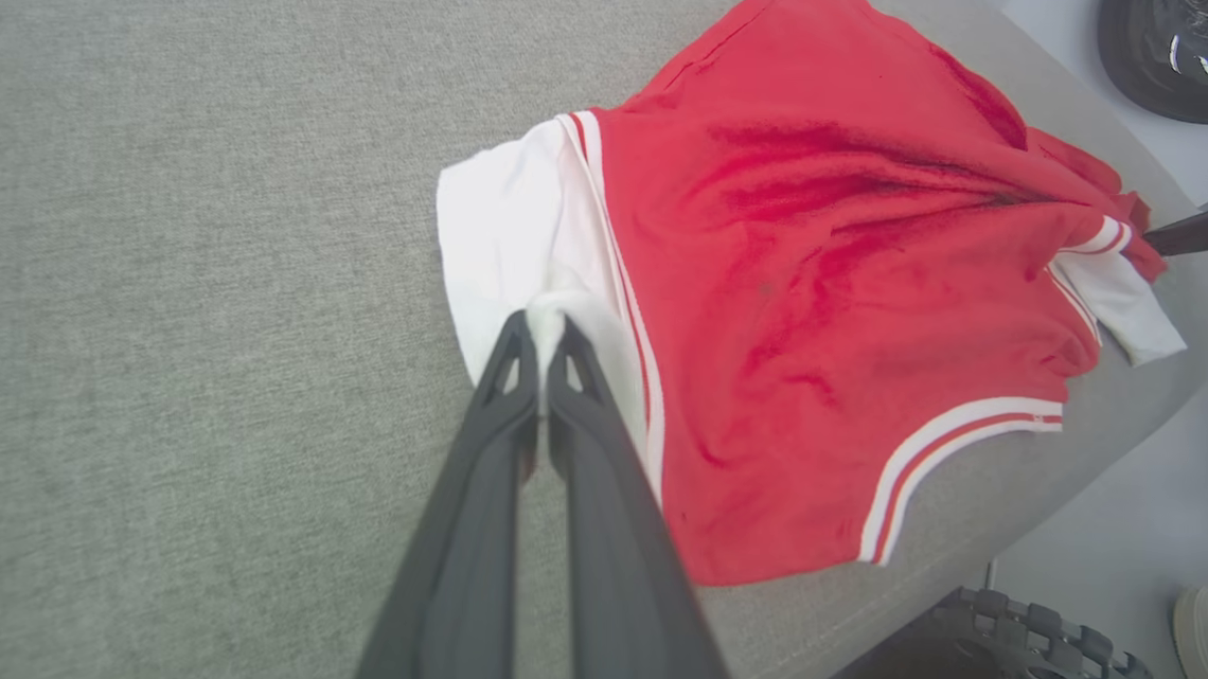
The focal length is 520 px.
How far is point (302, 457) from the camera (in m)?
0.15
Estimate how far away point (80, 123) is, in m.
0.17
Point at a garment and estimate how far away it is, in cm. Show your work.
Position in the image: (841, 254)
Endpoints: (655, 77), (934, 467)
Apparent size = sqrt((934 - 655)**2 + (467 - 77)**2) = 480 px
Actual size ~ 21.1 cm
Distance from the camera = focal length * actual size / apparent size = 520 * 21.1 / 480 = 22.9 cm
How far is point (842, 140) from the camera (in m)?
0.24
